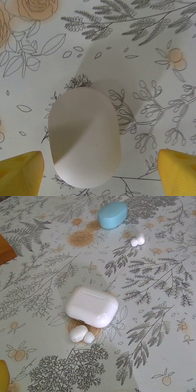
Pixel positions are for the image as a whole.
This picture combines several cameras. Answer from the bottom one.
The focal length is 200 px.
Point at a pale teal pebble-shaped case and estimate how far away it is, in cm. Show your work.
Location: (113, 215)
Edges: (97, 215), (126, 215)
Span in the image = 126 - 97 = 29 px
Real span ≈ 5.2 cm
Depth = focal length * real span / span in the image = 200 * 5.2 / 29 = 35.9 cm
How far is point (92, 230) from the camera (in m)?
0.353
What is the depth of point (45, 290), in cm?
27.5
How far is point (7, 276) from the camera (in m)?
0.301
